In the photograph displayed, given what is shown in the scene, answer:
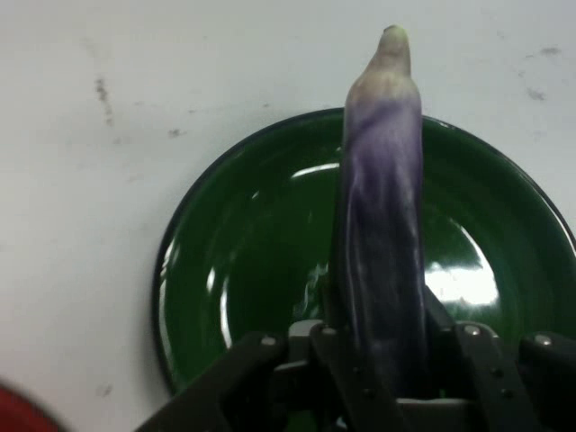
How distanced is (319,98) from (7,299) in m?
0.223

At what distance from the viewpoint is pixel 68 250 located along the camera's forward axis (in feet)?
1.045

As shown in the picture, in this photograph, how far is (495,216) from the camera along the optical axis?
0.317m

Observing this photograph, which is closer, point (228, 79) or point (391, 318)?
point (391, 318)

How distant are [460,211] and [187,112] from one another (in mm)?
181

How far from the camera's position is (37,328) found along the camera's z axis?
0.993ft

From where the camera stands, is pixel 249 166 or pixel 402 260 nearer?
pixel 402 260

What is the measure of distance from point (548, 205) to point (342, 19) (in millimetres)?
188

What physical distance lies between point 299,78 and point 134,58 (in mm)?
112

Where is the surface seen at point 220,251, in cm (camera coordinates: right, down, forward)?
(-3.8, 2.0, 30.6)

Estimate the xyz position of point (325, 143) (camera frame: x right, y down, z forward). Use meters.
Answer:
(0.022, -0.043, 0.325)

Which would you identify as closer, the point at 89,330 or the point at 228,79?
the point at 89,330

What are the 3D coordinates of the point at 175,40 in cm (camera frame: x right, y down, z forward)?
(-7.8, -12.1, 37.7)

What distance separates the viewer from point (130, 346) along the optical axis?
0.981 feet

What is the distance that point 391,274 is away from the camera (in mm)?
151

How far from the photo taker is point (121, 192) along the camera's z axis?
332 mm

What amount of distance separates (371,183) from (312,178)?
17.4 centimetres

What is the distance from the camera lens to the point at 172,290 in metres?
0.279

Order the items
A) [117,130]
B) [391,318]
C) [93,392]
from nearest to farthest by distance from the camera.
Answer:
[391,318] → [93,392] → [117,130]

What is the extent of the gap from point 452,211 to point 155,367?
191 mm

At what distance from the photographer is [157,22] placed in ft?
1.256

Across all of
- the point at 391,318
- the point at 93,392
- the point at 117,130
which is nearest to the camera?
the point at 391,318

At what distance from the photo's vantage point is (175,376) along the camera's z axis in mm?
261
